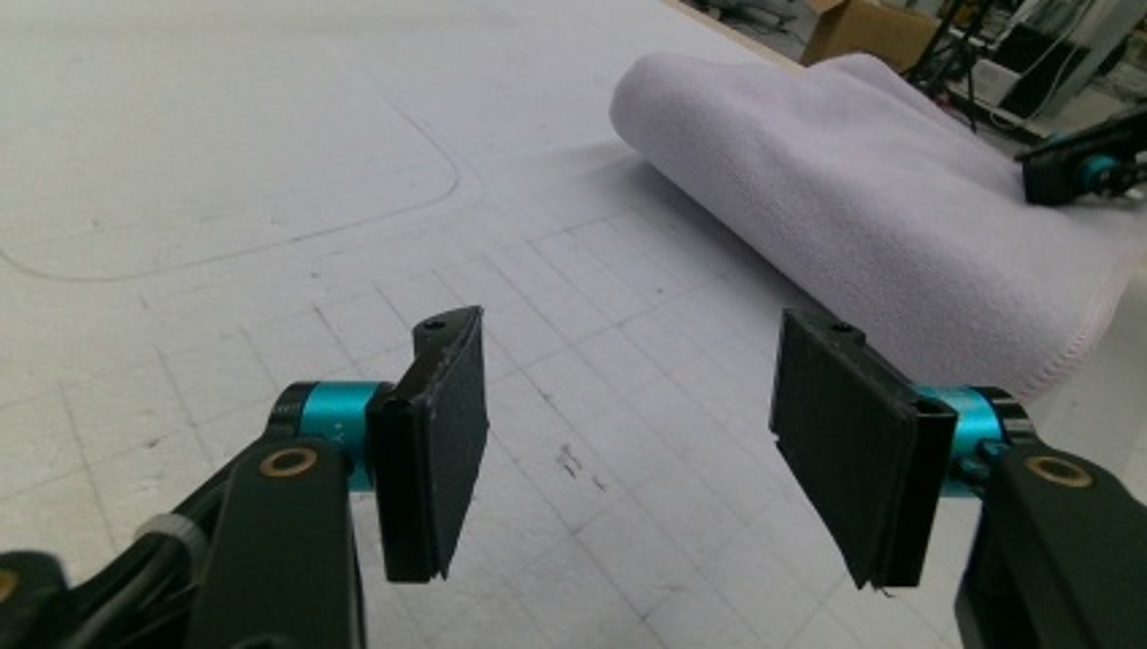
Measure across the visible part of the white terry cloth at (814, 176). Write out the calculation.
True size ≈ 18.3 cm
Edges: (627, 75), (1100, 332)
Size in the image = √((1100 - 627)² + (332 - 75)²) = 538 px
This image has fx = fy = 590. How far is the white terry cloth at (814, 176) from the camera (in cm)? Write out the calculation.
Distance from the camera = focal length · true size / size in the image = 590 · 18.3 / 538 = 20.1 cm
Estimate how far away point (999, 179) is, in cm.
28.0
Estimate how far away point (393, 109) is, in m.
0.263
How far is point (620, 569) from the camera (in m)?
0.135
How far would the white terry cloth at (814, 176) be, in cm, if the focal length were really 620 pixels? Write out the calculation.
Distance from the camera = focal length · true size / size in the image = 620 · 18.3 / 538 = 21.1 cm
